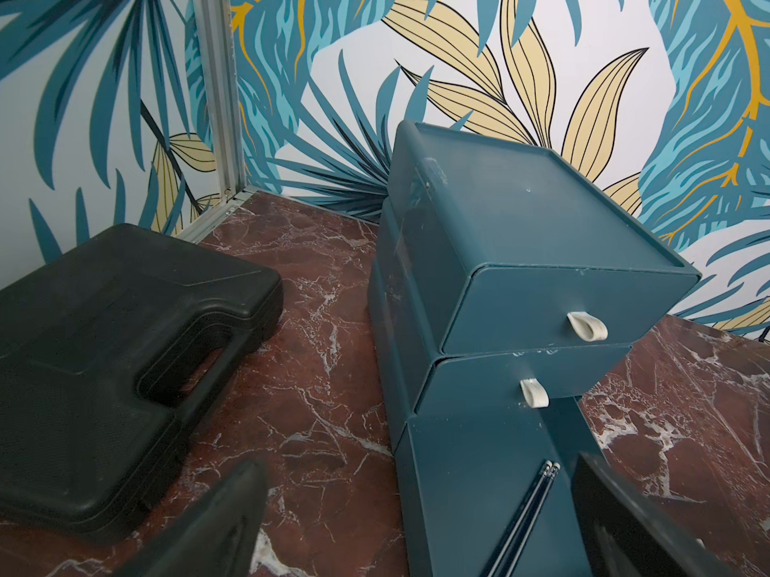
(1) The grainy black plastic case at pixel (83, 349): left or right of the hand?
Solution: left
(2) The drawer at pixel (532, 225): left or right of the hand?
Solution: right
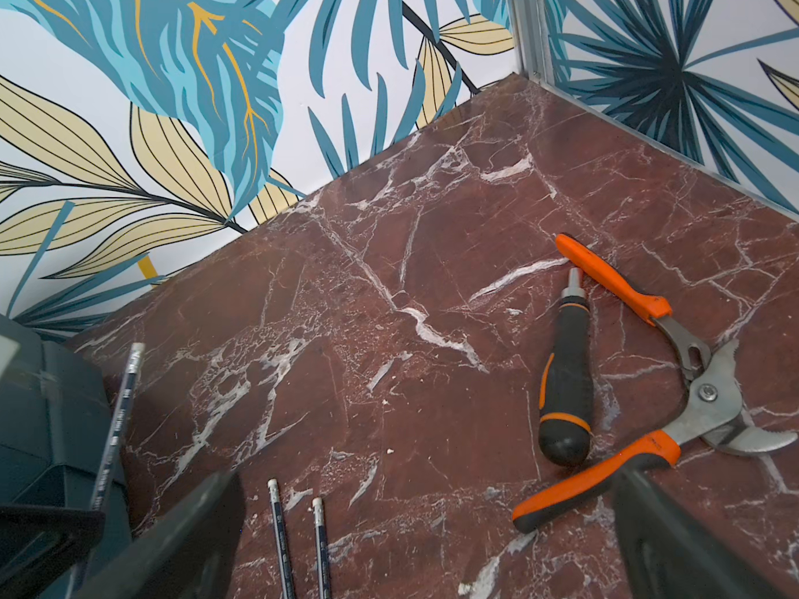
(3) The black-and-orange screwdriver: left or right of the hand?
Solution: right
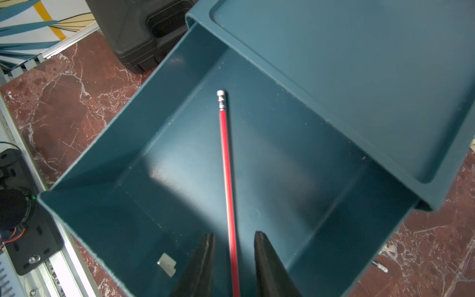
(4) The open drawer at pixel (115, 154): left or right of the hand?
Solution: left
